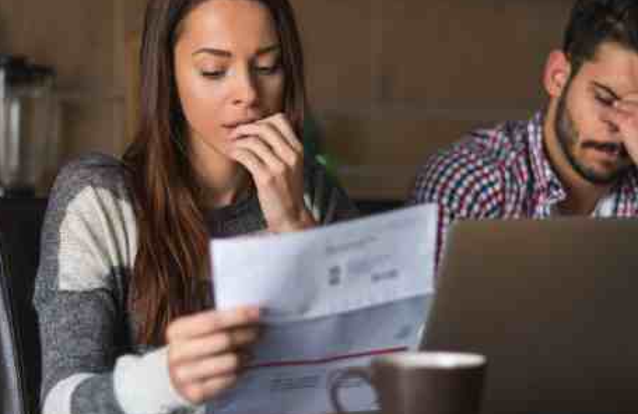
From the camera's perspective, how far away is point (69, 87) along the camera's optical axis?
2.84m

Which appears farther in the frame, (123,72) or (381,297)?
(123,72)

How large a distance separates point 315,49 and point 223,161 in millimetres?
1498

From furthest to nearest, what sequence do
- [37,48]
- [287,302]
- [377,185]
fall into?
[377,185] > [37,48] > [287,302]

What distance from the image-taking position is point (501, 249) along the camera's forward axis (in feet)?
3.56

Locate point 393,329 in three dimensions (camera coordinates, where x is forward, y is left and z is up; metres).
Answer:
(1.12, -0.06, -0.11)

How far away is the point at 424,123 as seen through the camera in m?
3.37

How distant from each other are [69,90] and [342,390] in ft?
5.74

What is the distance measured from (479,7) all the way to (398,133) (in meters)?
0.42

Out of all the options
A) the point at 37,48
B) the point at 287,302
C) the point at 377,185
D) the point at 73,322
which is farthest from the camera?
the point at 377,185

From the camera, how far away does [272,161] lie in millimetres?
1550

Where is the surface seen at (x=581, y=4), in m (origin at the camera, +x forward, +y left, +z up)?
(2.21, -0.44, 0.34)

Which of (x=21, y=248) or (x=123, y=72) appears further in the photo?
(x=123, y=72)

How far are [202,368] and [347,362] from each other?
141 millimetres

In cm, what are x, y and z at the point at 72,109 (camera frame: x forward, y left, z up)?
(284, 54, 21)

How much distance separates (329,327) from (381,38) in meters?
2.27

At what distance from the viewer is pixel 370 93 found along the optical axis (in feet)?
10.7

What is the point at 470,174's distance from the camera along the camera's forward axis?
6.90 feet

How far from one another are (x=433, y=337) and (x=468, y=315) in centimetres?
3

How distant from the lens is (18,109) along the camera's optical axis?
265 centimetres

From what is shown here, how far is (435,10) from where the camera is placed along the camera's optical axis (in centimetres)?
338

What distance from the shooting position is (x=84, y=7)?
285 cm

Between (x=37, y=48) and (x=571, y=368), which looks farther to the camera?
(x=37, y=48)
